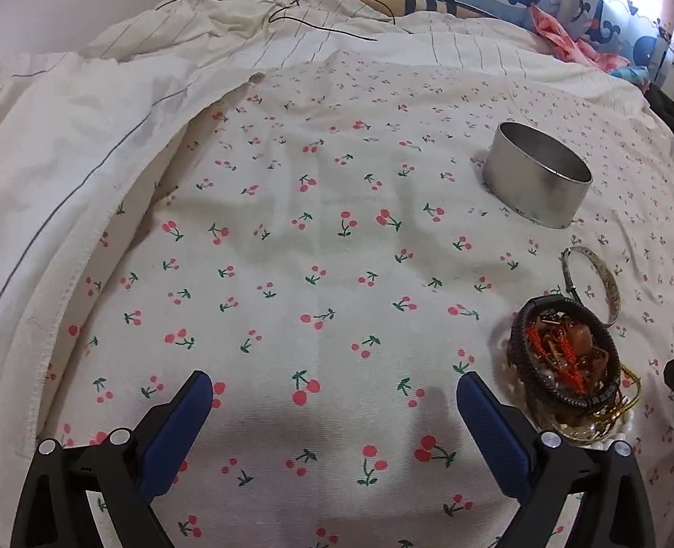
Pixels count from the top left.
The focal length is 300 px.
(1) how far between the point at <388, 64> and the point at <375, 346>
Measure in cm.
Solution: about 47.5 cm
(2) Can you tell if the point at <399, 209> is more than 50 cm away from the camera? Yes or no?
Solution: no
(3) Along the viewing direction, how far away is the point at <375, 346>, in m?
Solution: about 0.140 m
